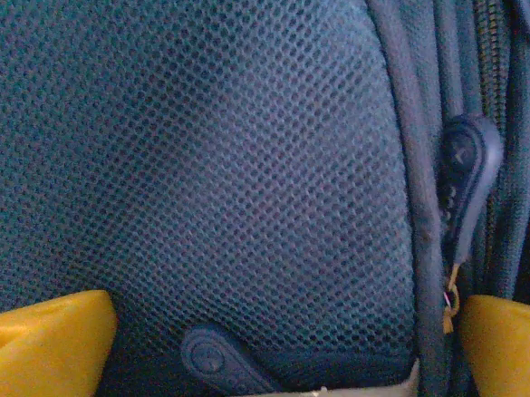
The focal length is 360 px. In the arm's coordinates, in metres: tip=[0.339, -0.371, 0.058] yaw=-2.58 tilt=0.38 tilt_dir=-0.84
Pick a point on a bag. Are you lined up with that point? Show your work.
Bag: at (222, 127)
Going straight down, the gripper lands at: (287, 312)
Offset right in the picture ≈ -0.014 m
Offset up in the picture ≈ 0.048 m
Picture right, in the arm's axes = (cos(yaw), sin(yaw)) = (cos(-2.58), sin(-2.58)) = (-0.846, -0.533)
Picture up, in the arm's axes = (-sin(yaw), cos(yaw)) = (0.533, -0.846)
Move = offset right × picture right + offset up × picture up = -0.014 × (-0.846, -0.533) + 0.048 × (0.533, -0.846) = (0.037, -0.033) m
New position = tip + move = (0.339, -0.371) + (0.037, -0.033) = (0.376, -0.404) m
Distance to move = √(0.037² + (-0.033)²) = 0.050 m
Lined up (within 0.02 m)? 0.050 ≥ 0.02, so no
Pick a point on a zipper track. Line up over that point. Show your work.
Zipper track: at (492, 16)
Going straight down, the gripper lands at: (287, 312)
Offset right in the picture ≈ 0.050 m
Offset up in the picture ≈ 0.075 m
Picture right, in the arm's axes = (cos(yaw), sin(yaw)) = (cos(-2.58), sin(-2.58)) = (-0.846, -0.533)
Picture up, in the arm's axes = (-sin(yaw), cos(yaw)) = (0.533, -0.846)
Move = offset right × picture right + offset up × picture up = 0.050 × (-0.846, -0.533) + 0.075 × (0.533, -0.846) = (-0.002, -0.090) m
New position = tip + move = (0.339, -0.371) + (-0.002, -0.090) = (0.337, -0.461) m
Distance to move = √((-0.002)² + (-0.090)²) = 0.090 m
Already lined up (within 0.02 m)? 0.090 ≥ 0.02, so no
